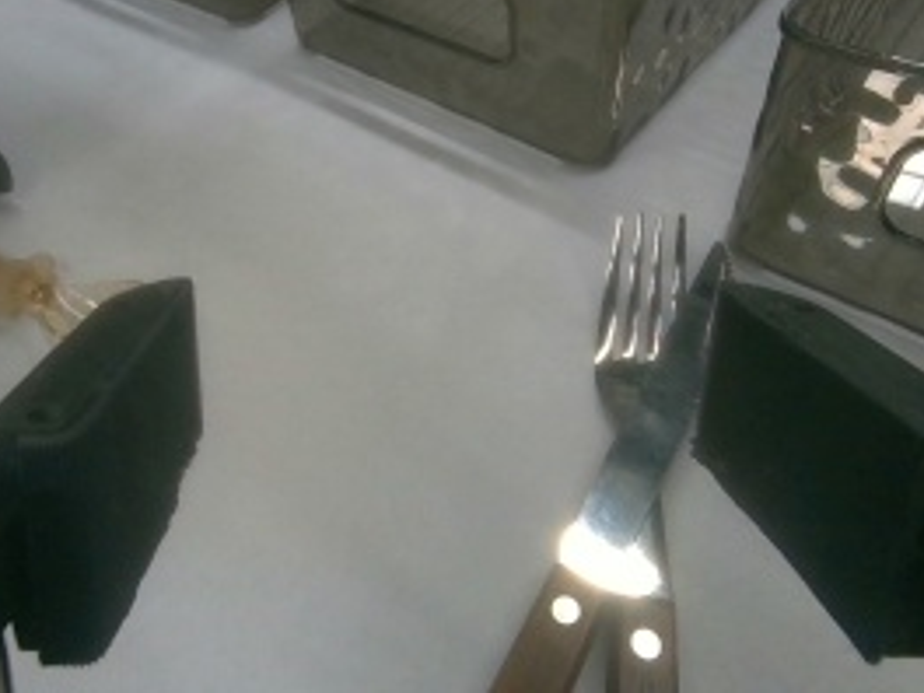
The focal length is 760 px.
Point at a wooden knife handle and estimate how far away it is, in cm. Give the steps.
Pixel: (554, 638)
Opposite edges: (522, 626), (581, 656)
Size in the image = √((581 - 522)² + (656 - 626)²) = 66 px
True size ≈ 1.3 cm
Depth = focal length × true size / size in the image = 760 × 1.3 / 66 = 15.0 cm
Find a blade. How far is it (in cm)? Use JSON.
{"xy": [607, 558], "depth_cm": 16.8}
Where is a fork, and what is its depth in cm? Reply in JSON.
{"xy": [631, 334], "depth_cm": 21.5}
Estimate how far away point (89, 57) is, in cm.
34.6
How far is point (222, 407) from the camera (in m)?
0.22
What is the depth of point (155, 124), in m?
0.31
